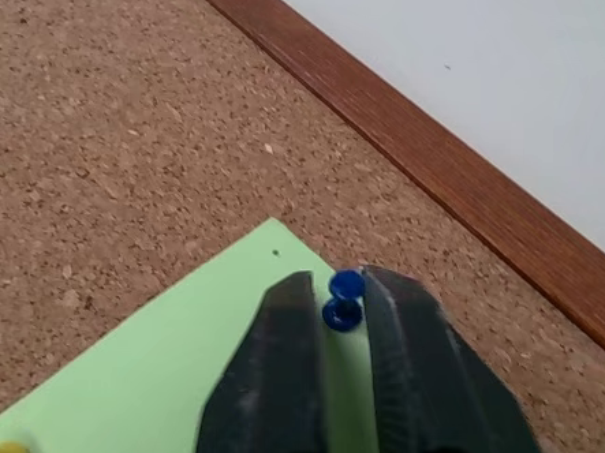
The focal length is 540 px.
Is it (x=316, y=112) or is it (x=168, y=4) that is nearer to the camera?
(x=316, y=112)

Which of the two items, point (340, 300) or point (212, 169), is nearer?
point (340, 300)

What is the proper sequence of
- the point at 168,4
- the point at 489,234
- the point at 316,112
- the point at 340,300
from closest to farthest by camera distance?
the point at 340,300, the point at 489,234, the point at 316,112, the point at 168,4

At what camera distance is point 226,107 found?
14.3 centimetres

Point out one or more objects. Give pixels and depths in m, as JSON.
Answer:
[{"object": "blue pushpin", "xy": [342, 300], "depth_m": 0.096}]

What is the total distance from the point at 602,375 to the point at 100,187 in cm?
11.5

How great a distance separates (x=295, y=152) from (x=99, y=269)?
5.5cm

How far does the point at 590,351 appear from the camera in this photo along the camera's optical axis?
0.11 metres

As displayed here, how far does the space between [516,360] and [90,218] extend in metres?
0.10

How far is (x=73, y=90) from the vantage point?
0.476 ft

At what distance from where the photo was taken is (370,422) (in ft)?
0.32

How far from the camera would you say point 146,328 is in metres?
0.11

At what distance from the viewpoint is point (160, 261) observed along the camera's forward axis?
0.12 meters

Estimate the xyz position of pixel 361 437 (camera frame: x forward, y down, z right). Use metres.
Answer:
(0.094, 0.037, 0.010)

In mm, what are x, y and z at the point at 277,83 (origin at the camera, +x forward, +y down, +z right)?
(149, -40, -7)

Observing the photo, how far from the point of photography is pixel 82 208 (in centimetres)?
12.3

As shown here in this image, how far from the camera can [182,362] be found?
0.10 metres
